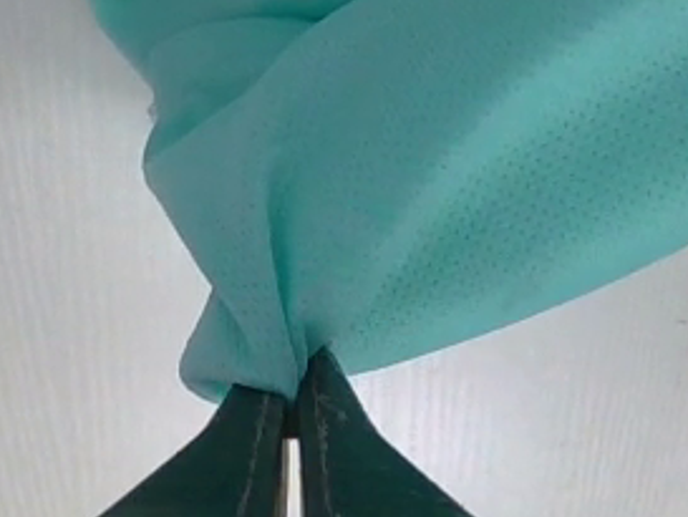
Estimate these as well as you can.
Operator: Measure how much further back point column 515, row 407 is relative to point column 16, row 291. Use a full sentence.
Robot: From the viewpoint, point column 515, row 407 is farther than point column 16, row 291 by approximately 5.3 cm.
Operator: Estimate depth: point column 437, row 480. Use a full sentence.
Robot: Judging by eye, point column 437, row 480 is 35.4 cm from the camera.
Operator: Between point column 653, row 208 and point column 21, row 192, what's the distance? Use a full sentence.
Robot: The estimated distance from point column 21, row 192 to point column 653, row 208 is 18.6 cm.
